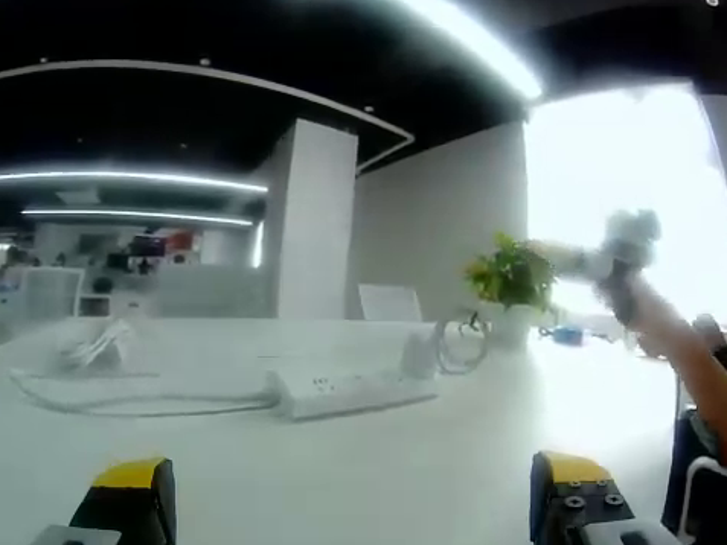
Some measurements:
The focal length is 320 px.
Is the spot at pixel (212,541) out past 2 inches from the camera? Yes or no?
yes

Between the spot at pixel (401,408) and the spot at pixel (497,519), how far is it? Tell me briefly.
Straight line: 7.6 inches.

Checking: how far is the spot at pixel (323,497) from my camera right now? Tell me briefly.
Depth: 6.0 inches.

